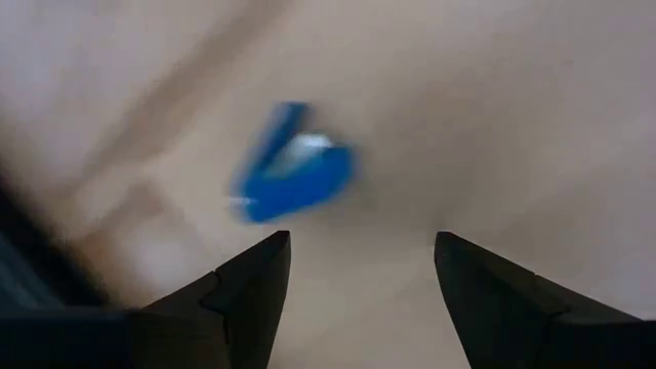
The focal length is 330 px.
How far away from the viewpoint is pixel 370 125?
0.332 ft

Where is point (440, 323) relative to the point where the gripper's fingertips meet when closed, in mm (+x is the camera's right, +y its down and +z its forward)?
(27, 27, 2)

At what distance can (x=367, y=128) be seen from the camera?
0.334 feet

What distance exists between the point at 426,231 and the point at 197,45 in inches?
3.74

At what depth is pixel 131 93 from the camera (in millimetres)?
116

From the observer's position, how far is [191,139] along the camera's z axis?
11.5 cm

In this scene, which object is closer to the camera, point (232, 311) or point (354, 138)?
point (232, 311)

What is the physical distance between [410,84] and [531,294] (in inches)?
2.46

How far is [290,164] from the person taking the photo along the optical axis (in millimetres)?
108

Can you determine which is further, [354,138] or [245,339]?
[354,138]

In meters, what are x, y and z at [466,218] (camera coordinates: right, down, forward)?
(0.042, 0.010, 0.102)

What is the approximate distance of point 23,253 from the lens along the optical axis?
0.13 meters

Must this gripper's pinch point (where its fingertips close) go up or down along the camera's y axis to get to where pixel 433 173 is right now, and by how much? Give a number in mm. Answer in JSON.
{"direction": "up", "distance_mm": 23}

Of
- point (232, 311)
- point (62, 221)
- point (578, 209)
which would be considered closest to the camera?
point (232, 311)

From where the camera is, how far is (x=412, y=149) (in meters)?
0.10

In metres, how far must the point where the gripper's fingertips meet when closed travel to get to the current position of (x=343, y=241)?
0.006

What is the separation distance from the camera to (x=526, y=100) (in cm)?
9.1

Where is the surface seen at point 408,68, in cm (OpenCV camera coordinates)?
(2.2, -3.4, 9.5)

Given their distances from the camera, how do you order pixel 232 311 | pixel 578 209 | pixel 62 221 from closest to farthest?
pixel 232 311 < pixel 578 209 < pixel 62 221

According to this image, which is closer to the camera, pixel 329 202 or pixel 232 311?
pixel 232 311

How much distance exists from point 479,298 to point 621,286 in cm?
5.5

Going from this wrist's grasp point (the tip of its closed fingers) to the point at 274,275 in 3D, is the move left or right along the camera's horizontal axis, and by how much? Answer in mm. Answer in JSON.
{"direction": "left", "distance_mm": 25}

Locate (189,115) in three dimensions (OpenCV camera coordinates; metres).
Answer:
(-0.049, -0.025, 0.113)

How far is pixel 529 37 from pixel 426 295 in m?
0.08

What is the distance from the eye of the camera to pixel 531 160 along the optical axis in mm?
94

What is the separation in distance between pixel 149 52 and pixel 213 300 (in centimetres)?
9.1

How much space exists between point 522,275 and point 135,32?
0.439ft
